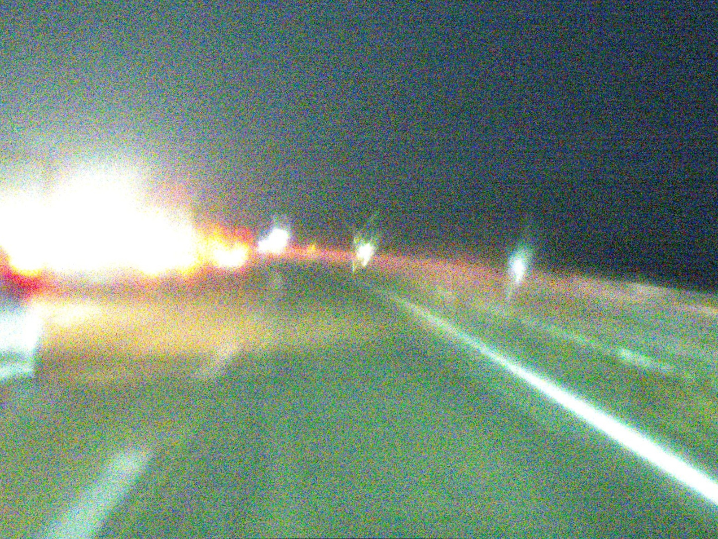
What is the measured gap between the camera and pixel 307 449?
1112cm

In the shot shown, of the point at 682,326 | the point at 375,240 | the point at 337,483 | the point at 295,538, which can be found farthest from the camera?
the point at 375,240

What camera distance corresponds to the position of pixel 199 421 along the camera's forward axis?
42.9 ft

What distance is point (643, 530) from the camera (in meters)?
8.25

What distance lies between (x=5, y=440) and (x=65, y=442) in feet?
1.50

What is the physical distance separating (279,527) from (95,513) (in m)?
1.09

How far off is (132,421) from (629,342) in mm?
6731

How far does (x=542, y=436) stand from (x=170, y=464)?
10.1 feet

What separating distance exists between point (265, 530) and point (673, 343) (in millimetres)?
8013

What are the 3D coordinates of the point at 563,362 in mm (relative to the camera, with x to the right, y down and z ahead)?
(2561, 1159, 19248)

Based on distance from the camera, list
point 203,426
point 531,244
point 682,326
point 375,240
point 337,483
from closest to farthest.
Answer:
point 337,483 → point 203,426 → point 682,326 → point 531,244 → point 375,240

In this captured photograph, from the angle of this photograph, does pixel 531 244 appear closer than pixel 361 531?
No

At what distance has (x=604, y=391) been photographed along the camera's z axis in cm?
1614

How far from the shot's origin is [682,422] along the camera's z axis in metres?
13.2

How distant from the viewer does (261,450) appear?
11.1 m

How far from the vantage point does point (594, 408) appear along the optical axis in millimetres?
14339

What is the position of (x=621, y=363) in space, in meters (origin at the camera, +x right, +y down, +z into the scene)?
(3.03, 1.08, 17.80)

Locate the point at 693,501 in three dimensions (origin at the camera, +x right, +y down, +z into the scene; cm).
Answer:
(199, 137, 917)

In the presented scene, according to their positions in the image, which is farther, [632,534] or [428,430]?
[428,430]

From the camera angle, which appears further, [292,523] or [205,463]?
[205,463]

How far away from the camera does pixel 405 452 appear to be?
1128 centimetres

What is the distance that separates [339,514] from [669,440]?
11.9ft

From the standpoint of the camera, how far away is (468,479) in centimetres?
984
